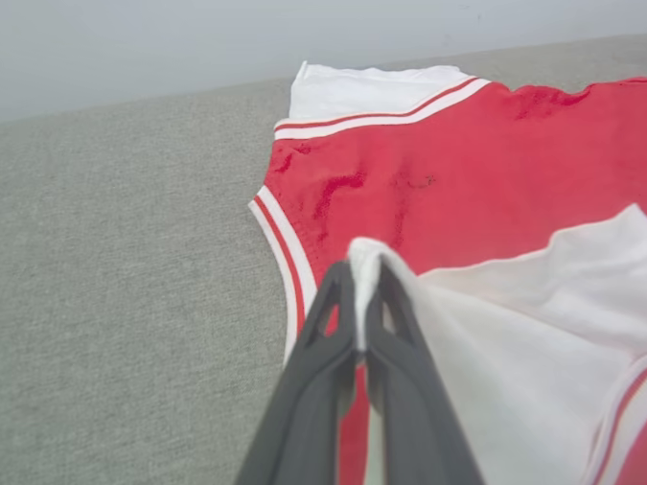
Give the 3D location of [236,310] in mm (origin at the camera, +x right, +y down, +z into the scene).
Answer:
(-42, 33, 234)

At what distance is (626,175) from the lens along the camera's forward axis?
27.8 cm

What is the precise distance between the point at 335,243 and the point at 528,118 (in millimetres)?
185

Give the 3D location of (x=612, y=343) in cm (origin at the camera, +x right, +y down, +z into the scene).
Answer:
(13.2, 4.7, 20.0)

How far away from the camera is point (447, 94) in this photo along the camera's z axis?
34.2 cm

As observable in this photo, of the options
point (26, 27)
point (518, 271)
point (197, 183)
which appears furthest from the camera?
point (26, 27)

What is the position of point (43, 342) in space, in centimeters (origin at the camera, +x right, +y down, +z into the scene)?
(-13.0, 4.7, 23.1)

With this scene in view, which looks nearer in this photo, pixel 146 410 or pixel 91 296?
pixel 146 410

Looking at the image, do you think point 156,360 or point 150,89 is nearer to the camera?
point 156,360

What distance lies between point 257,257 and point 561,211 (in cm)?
17.5

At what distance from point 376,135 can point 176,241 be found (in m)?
0.143

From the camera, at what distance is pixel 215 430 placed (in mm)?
196

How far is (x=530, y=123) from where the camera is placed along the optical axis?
1.057 ft

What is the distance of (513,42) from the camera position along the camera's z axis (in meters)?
0.595

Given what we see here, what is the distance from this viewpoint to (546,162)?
11.46 inches

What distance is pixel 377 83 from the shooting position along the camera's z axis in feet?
1.193

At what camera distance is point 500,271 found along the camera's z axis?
23.3cm

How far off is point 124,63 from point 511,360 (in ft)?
1.679

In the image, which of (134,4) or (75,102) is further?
(75,102)

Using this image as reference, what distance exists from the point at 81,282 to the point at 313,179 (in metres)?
0.135

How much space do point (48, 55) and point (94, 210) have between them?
1.044 feet

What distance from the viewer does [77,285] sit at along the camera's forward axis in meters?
0.254

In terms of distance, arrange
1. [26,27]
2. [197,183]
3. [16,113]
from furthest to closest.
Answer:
[16,113] → [26,27] → [197,183]
